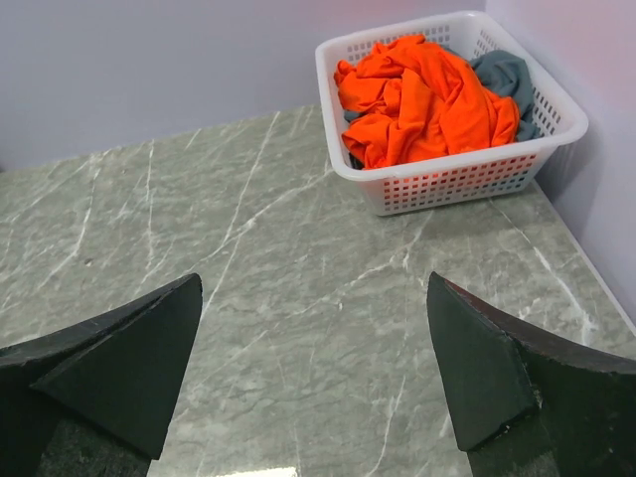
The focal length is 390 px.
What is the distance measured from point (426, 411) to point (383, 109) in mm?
363

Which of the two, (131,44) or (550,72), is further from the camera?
(131,44)

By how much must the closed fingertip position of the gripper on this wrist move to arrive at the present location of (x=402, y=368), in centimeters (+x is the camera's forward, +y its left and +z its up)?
(21.9, -7.8, -10.6)

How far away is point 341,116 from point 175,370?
1.490 feet

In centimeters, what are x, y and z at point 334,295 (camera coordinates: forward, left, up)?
(43.4, -0.9, -6.5)

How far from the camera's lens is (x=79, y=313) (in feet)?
1.581

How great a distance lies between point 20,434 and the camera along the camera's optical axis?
6.4cm

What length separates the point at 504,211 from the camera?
18.41 inches

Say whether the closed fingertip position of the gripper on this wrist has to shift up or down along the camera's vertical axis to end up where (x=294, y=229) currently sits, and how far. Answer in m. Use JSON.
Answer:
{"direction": "up", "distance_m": 0.028}

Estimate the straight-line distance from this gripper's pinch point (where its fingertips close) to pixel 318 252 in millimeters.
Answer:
328

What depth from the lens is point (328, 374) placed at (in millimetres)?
377

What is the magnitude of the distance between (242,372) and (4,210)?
0.567m

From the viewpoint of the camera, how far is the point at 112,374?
0.089 metres

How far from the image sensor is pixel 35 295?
51.7 cm

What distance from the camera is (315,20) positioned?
608 millimetres

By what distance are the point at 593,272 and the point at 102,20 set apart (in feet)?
2.408

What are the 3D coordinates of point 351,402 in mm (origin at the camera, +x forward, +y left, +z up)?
(357, -23, -152)

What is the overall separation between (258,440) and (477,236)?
0.317 meters

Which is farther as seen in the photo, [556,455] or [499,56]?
[499,56]

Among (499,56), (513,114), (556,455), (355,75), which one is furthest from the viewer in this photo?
(355,75)

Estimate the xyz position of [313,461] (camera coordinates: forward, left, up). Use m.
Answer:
(0.330, 0.011, -0.192)

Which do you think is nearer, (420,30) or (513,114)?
(513,114)

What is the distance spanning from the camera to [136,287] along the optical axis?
1.618ft

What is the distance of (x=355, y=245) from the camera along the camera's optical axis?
18.69 inches

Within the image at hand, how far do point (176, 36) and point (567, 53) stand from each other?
545 millimetres

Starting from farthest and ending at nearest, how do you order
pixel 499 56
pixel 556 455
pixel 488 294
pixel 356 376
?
pixel 499 56 > pixel 488 294 > pixel 356 376 > pixel 556 455

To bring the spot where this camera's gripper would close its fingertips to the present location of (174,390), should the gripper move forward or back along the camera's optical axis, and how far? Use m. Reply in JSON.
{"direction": "back", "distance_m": 0.025}
